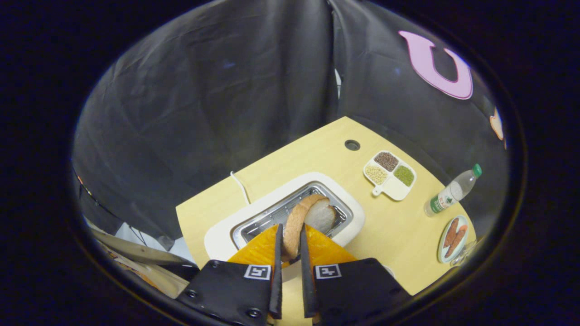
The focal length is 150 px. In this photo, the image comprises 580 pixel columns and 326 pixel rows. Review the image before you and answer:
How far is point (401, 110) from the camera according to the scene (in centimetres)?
40.0

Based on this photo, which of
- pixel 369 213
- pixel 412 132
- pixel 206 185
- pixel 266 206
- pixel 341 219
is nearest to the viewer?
pixel 341 219

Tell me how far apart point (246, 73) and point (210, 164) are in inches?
18.12

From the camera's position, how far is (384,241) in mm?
266

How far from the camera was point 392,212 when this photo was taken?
1.017 feet

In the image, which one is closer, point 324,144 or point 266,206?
point 266,206

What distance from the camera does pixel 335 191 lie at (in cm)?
19.3

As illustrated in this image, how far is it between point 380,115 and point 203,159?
77.5cm

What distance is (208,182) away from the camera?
655 mm

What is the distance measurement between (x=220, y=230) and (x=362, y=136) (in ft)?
1.807

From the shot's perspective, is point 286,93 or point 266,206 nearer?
point 266,206

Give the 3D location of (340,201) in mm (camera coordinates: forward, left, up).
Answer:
(185, -61, -50)

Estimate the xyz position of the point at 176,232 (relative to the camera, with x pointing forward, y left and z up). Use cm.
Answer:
(75.1, 89.0, -55.3)

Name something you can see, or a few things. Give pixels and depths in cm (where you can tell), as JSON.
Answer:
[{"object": "wooden table", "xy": [398, 235], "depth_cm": 26.5}, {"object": "white divided dish", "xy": [390, 175], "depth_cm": 36.2}, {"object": "clear plastic bottle", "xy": [451, 191]}, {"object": "white cable", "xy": [241, 186]}]

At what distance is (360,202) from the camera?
34.5cm

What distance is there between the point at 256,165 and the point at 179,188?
19.28 inches

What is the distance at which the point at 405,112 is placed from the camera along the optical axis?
1.291ft

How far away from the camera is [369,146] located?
1.540ft
